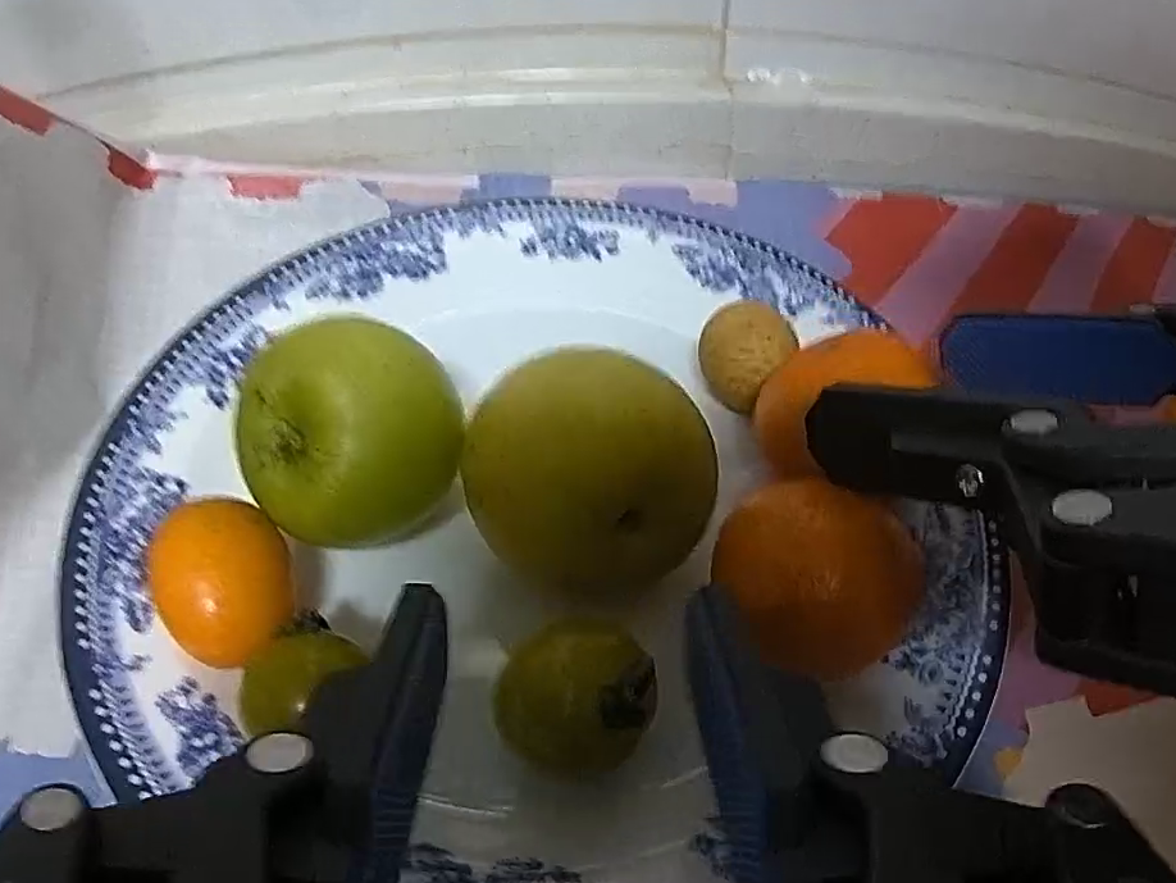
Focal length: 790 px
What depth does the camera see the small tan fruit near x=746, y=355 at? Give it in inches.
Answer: 7.4 in
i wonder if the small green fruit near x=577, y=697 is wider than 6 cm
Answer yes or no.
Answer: no
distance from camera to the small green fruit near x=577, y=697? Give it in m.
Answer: 0.121 m
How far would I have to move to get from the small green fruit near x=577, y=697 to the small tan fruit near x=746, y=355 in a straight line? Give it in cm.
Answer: 9.9 cm
